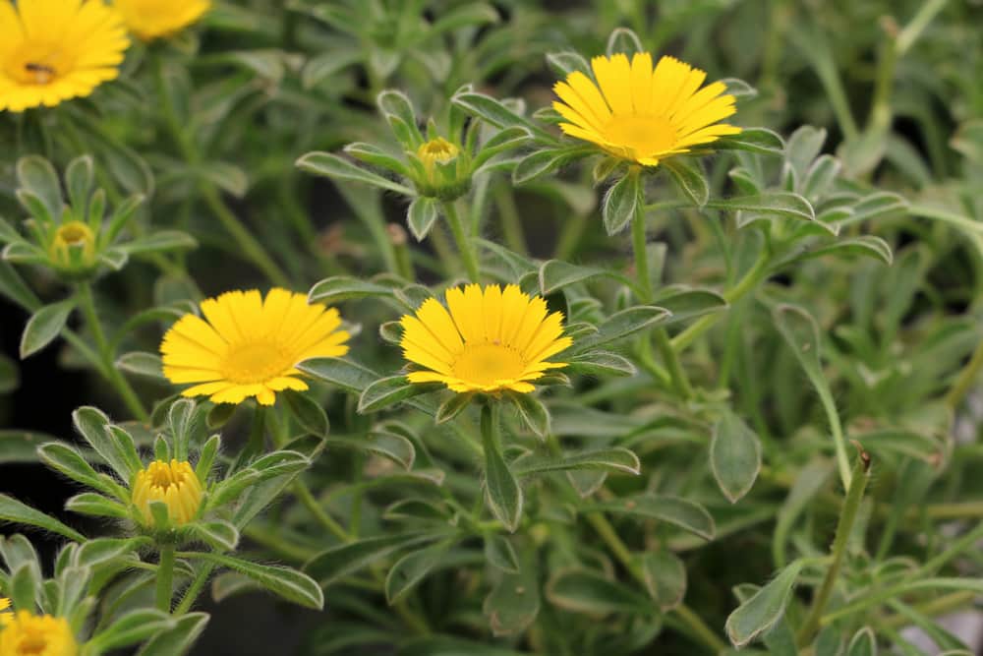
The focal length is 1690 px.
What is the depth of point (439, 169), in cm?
35.6
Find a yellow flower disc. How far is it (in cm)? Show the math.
Position in the image: (251, 344)
Edge pixels: (164, 362), (347, 332)
Size in pixels = sqrt((347 - 164)**2 + (362 - 332)**2) = 185 px
Actual size ~ 4.0 cm
Distance = focal length * actual size / size in pixels = 1690 * 4.0 / 185 = 36.5 cm
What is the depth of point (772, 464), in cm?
43.5
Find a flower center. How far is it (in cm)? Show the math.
Position in the image: (488, 364)
Edge pixels: (451, 365), (525, 363)
Size in pixels = sqrt((525 - 451)**2 + (365 - 363)**2) = 74 px
Actual size ~ 1.5 cm
Distance = focal length * actual size / size in pixels = 1690 * 1.5 / 74 = 34.3 cm
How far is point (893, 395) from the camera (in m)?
0.463
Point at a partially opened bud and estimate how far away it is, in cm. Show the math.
Position in the image: (167, 491)
Edge pixels: (133, 485), (201, 497)
Size in pixels = sqrt((201 - 133)**2 + (497 - 485)**2) = 69 px
Actual size ~ 1.3 cm
Distance = focal length * actual size / size in pixels = 1690 * 1.3 / 69 = 31.8 cm
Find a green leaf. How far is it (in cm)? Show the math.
Position in the image: (271, 578)
Edge pixels: (185, 552), (323, 598)
Size in pixels = sqrt((323 - 185)**2 + (598 - 552)**2) = 145 px
Actual size ~ 2.9 cm
Distance = focal length * actual size / size in pixels = 1690 * 2.9 / 145 = 33.8 cm
